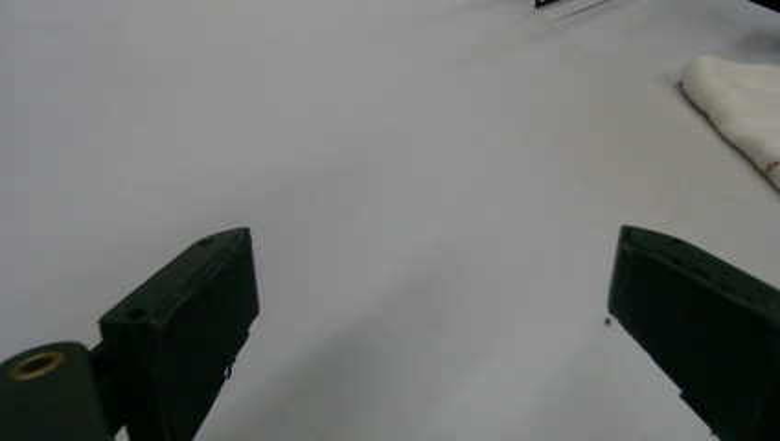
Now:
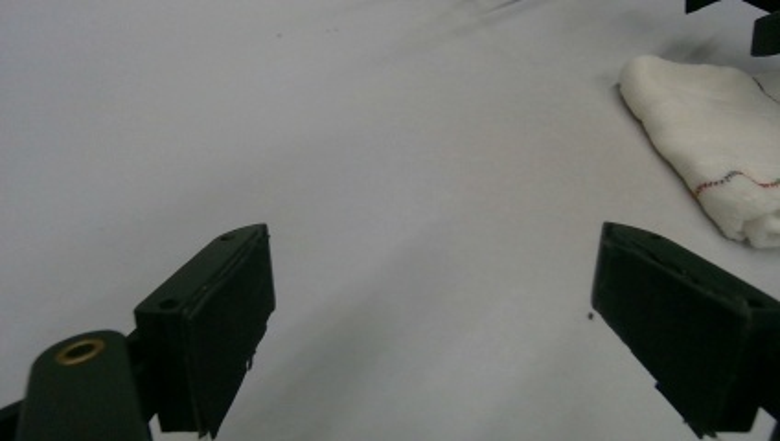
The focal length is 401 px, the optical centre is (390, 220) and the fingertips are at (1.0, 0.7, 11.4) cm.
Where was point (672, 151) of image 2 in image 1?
[738, 137]
